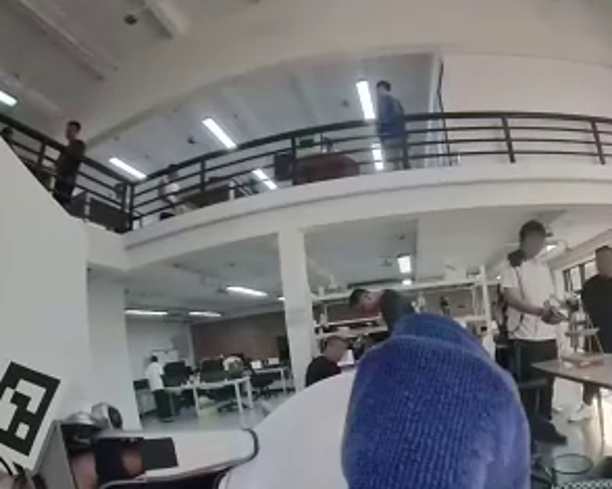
Q: the depth at the surface at column 394, row 256 in feet?
A: 17.4
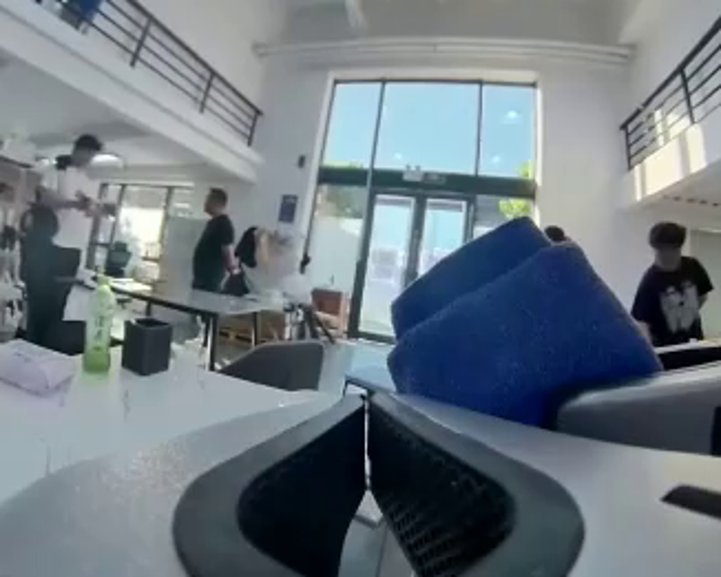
Q: the depth at the surface at column 133, row 107 in feet?
A: 9.4
